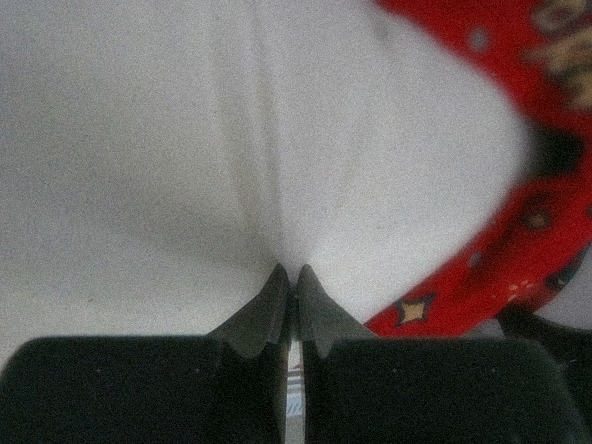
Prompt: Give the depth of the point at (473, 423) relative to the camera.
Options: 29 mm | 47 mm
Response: 29 mm

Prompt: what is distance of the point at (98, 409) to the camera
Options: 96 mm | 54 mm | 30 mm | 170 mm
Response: 30 mm

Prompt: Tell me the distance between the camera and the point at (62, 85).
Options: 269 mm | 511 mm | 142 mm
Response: 142 mm

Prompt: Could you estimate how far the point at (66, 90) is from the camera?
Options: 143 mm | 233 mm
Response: 143 mm

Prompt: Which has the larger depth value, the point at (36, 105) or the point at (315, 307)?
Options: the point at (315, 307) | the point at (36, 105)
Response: the point at (36, 105)

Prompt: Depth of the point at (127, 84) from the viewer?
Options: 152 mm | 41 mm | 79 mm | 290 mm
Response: 152 mm

